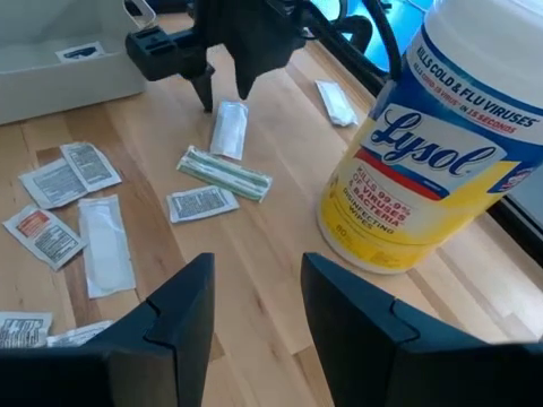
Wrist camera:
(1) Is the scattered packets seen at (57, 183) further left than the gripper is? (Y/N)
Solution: Y.
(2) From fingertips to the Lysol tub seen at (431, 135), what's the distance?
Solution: It measures 156 mm.
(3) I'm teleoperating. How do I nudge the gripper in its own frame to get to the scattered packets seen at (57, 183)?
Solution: It's 159 mm to the left, 39 mm down and 205 mm forward in the gripper's frame.
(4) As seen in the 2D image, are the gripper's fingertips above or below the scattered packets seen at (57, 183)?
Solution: The gripper's fingertips appear below the scattered packets seen at (57, 183) in the 2D image.
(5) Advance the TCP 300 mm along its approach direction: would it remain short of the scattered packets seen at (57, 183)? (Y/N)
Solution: N.
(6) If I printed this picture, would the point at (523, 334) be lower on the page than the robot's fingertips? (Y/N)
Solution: Y.
